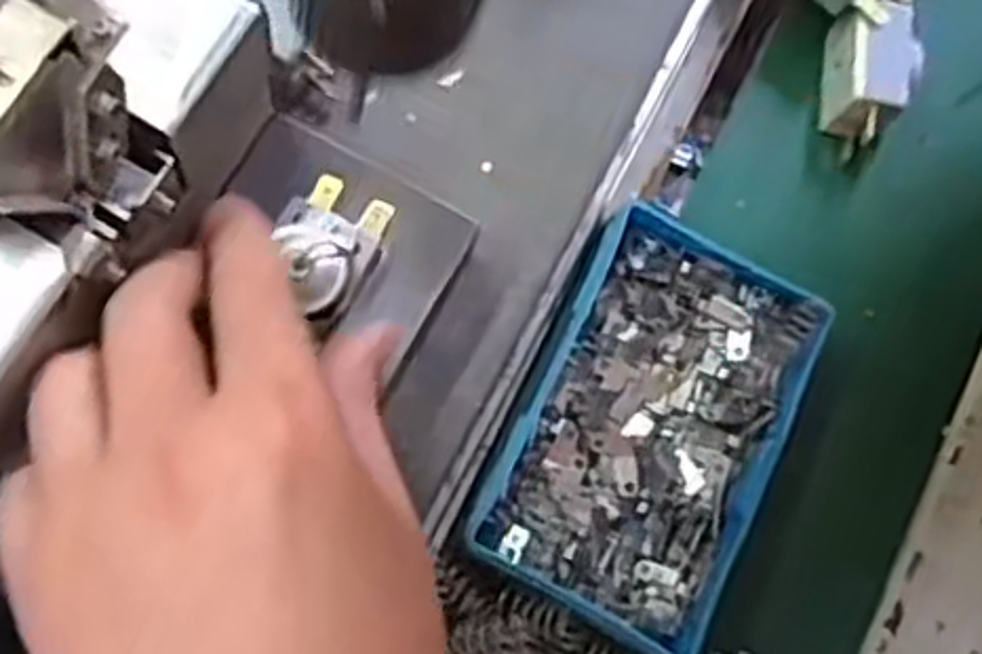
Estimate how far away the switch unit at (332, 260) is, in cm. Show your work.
Edges: (390, 203), (309, 321)
Real span ≈ 3.7 cm
Span in the image = sqrt((390 - 309)^2 + (321 - 203)^2) = 143 px
Focal length ≈ 1180 px
Distance = focal length * real span / span in the image = 1180 * 3.7 / 143 = 30.5 cm
